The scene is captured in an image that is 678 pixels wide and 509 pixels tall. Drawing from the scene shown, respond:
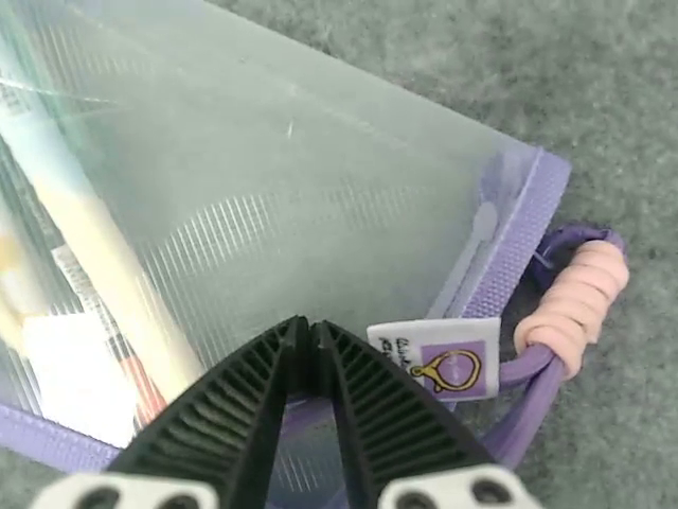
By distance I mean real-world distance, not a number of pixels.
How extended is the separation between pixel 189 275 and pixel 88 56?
0.074 m

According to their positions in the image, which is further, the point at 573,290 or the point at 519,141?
the point at 519,141

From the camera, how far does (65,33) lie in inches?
5.77

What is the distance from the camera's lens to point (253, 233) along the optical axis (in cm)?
14.1

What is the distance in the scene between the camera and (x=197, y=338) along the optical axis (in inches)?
5.39

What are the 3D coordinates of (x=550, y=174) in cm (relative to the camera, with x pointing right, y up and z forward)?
(5.6, 2.3, 13.4)

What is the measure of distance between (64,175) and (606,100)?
16.7 centimetres

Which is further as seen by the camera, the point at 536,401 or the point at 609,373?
the point at 609,373

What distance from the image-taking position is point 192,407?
0.094 meters

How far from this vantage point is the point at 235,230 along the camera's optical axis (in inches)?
5.56

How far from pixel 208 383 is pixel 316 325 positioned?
0.035 meters

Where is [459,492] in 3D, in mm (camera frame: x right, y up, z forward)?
(16, -36, 72)

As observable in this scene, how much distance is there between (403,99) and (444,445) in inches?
4.09

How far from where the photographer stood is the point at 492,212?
0.146 metres

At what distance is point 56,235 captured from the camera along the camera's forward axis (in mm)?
138

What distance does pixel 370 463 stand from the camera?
0.270 ft

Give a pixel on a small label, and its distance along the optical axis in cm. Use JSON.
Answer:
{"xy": [436, 360], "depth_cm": 11.3}
